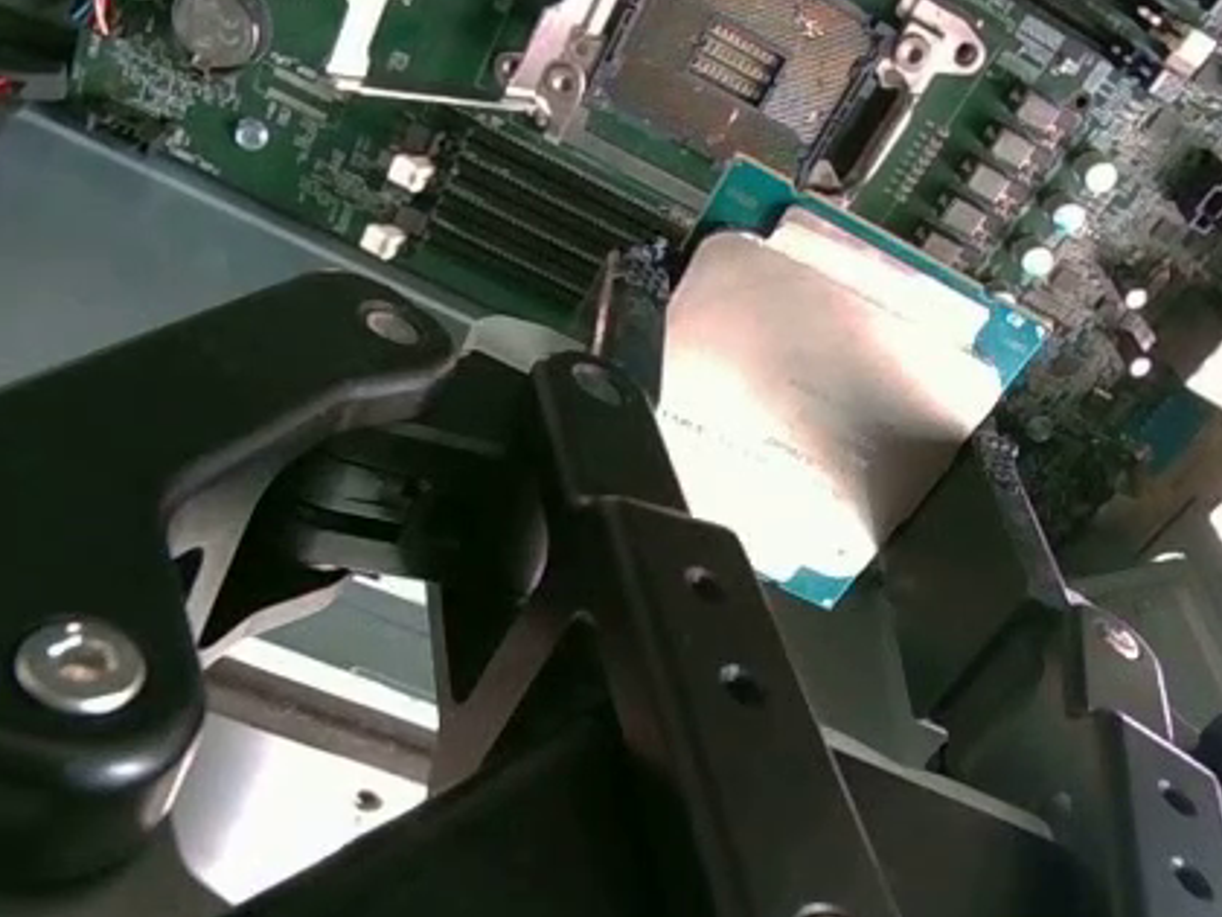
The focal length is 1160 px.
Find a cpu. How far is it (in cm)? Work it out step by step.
Location: (836, 417)
Edges: (663, 313), (941, 472)
Size in the image = √((941 − 663)² + (472 − 313)²) = 320 px
Actual size ≈ 4.3 cm
Distance from the camera = focal length × actual size / size in the image = 1160 × 4.3 / 320 = 15.6 cm
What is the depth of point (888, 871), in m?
0.08
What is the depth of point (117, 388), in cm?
8.2
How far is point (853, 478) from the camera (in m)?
0.15
